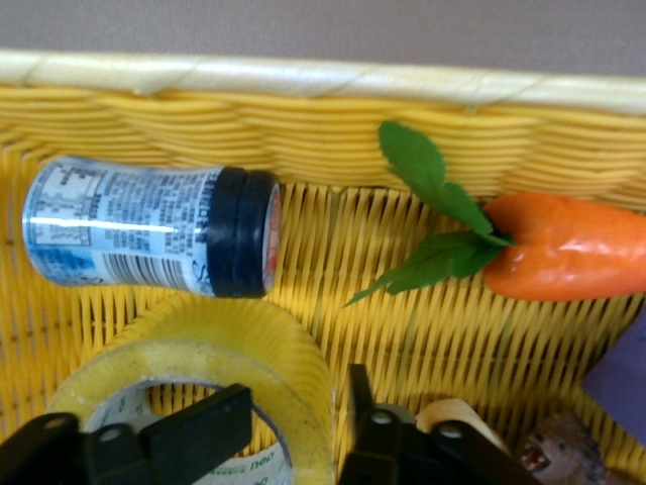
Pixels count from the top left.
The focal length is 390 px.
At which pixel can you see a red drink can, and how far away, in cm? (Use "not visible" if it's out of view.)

not visible

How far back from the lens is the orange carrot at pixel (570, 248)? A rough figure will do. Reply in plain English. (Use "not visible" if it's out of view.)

In this image, the depth of the orange carrot at pixel (570, 248) is roughly 13cm.

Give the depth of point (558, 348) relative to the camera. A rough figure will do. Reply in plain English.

From the lens, point (558, 348) is about 18cm away.

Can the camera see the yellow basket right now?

Yep.

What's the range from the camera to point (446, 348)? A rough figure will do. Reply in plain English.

Seen from the camera, point (446, 348) lies at a depth of 18cm.

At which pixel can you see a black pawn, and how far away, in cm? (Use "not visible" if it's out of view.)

not visible

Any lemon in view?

Nope.

